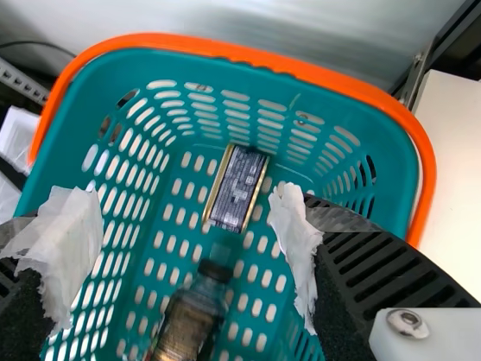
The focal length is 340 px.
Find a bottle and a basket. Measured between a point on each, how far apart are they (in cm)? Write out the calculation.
Bottle: pixel (178, 354), depth ≈ 35.4 cm
Basket: pixel (143, 112), depth ≈ 33.9 cm
Offset across the image ≈ 25.3 cm
Depth offset = 35.4 − 33.9 = 1.5 cm
Total distance = √(offset across the image² + depth offset²) = √(25.3² + 1.5²) = 25.3 cm
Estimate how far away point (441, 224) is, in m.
0.26
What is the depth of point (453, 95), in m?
0.27
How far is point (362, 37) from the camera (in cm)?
34.2
